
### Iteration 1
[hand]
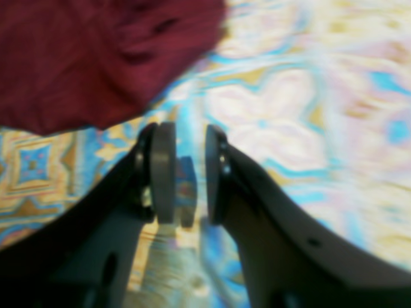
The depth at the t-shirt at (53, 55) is 17 centimetres.
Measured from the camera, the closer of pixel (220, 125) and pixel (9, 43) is pixel (220, 125).
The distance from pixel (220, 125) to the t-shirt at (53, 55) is 14 centimetres.
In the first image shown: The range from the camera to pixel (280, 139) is 15 centimetres.

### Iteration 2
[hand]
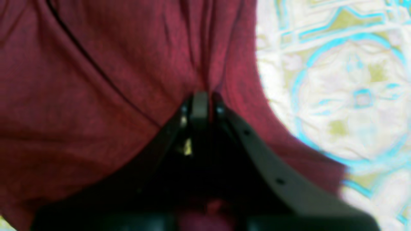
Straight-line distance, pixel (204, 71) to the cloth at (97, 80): 7 centimetres.

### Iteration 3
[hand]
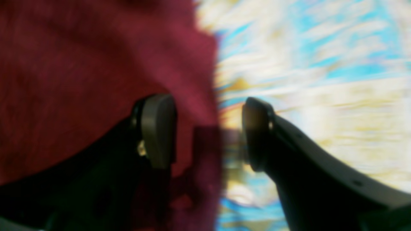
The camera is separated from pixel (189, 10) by 14 centimetres.
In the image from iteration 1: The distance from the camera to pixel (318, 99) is 15 centimetres.

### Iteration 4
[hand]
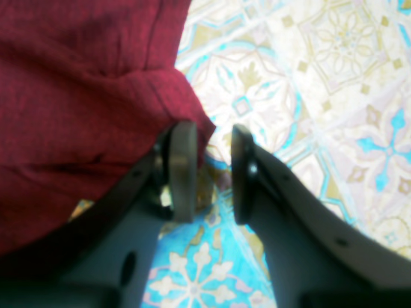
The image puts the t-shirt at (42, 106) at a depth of 13 centimetres.
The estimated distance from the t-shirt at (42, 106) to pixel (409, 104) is 25 centimetres.

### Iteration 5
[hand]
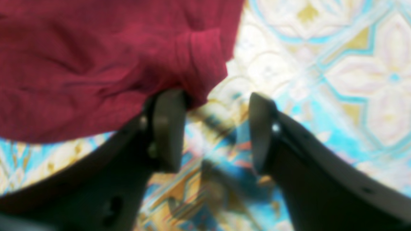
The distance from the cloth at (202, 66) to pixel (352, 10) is 11 centimetres.
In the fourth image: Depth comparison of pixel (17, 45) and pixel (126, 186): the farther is pixel (17, 45).
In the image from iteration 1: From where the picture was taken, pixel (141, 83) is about 16 centimetres away.
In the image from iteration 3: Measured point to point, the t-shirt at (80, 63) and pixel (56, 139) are 6 centimetres apart.
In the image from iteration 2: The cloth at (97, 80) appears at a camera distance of 11 centimetres.
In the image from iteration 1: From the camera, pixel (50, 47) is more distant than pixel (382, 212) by 4 centimetres.
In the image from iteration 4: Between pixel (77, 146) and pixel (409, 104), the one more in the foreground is pixel (77, 146).
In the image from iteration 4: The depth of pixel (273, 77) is 16 centimetres.
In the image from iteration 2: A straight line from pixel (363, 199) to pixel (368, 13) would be 12 centimetres long.
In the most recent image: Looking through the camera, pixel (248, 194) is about 14 centimetres away.
